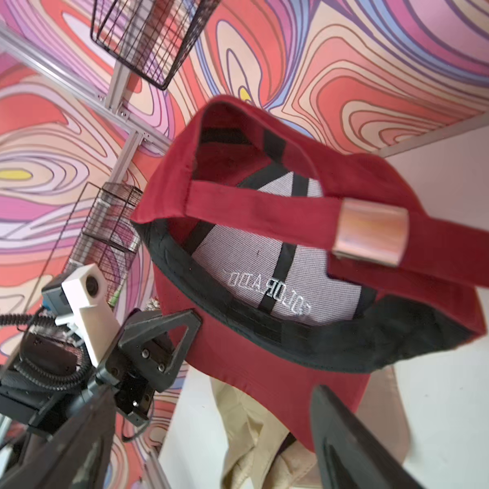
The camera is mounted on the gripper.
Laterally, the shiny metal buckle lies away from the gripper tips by 5.1 cm right.
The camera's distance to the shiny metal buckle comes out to 9.0 cm.
